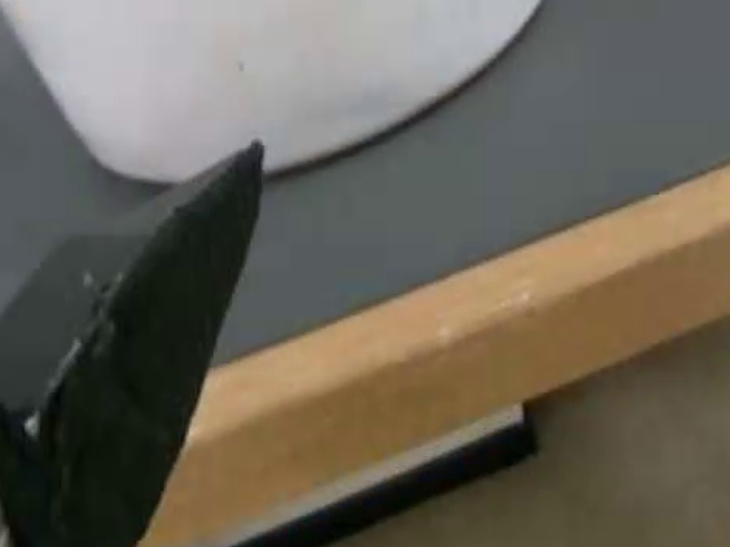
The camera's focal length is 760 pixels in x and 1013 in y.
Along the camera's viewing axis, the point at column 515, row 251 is 192 mm out.
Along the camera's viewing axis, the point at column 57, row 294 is 95 mm out.
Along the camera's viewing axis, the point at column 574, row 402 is 1151 mm out.
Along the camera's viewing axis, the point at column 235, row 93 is 225 mm out.
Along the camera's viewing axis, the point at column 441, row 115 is 242 mm out.
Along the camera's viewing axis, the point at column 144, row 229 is 103 mm out.
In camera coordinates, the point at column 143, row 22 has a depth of 217 mm.
